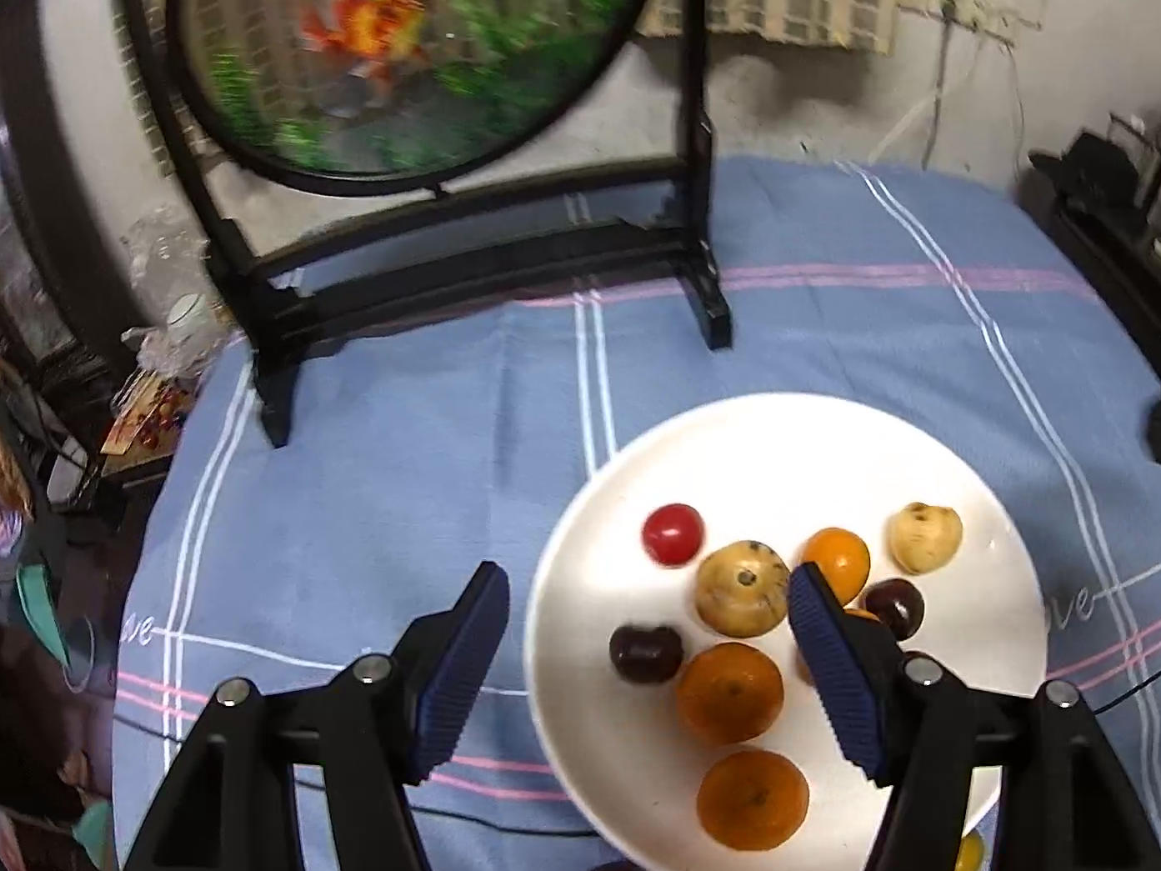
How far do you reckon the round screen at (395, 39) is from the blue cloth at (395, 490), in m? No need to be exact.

0.27 m.

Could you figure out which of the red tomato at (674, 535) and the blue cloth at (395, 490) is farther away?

The blue cloth.

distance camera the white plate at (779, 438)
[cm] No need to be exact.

27 cm.

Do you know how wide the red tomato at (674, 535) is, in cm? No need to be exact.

3 cm.

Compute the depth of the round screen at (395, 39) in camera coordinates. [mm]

195 mm.

